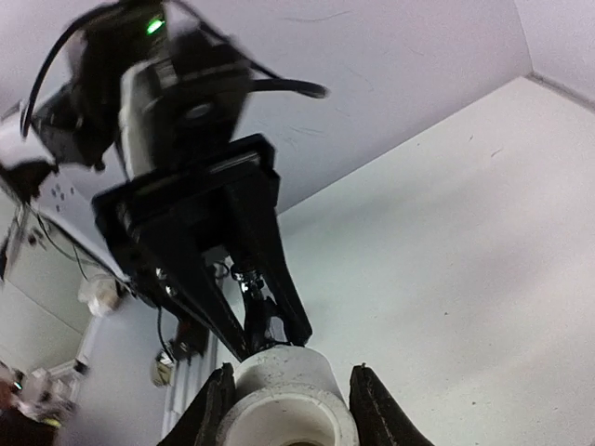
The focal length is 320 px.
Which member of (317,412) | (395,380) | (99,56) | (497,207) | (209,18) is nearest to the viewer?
(317,412)

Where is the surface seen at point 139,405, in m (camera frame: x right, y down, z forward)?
(-0.272, 0.328, 0.470)

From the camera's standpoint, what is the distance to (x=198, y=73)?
0.078m

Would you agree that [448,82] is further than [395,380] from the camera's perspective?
Yes

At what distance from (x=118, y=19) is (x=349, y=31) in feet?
1.404

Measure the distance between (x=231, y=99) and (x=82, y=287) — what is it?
945 mm

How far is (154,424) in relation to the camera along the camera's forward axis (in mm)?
421

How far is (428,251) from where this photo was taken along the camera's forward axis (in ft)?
1.231

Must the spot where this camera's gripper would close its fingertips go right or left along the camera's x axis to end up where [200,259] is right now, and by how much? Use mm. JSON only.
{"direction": "left", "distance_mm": 40}

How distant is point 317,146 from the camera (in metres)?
0.573

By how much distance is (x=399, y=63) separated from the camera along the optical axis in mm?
483

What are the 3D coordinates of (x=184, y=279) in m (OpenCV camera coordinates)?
(-0.044, 0.023, 0.127)

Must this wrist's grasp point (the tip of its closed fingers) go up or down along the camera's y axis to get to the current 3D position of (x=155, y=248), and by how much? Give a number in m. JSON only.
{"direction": "up", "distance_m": 0.041}

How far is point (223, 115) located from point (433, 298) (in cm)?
31.2

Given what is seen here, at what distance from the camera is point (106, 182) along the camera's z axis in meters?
0.594

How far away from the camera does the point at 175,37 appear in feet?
0.237

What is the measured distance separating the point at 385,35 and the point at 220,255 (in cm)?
49.0

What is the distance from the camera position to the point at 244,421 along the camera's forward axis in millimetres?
65

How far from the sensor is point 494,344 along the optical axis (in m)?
0.252

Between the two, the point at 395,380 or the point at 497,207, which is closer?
the point at 395,380

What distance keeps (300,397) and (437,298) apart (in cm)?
30.3

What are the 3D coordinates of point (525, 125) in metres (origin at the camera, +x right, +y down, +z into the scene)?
(0.371, -0.155, 0.397)

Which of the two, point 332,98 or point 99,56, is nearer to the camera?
point 99,56

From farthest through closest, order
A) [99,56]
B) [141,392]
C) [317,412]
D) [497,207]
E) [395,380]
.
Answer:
[141,392], [497,207], [395,380], [99,56], [317,412]

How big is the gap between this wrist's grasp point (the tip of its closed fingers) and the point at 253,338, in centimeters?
3.6

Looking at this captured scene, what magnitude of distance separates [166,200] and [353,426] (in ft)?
0.373

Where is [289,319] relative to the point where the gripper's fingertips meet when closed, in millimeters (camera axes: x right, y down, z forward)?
(-3, -11, 38)
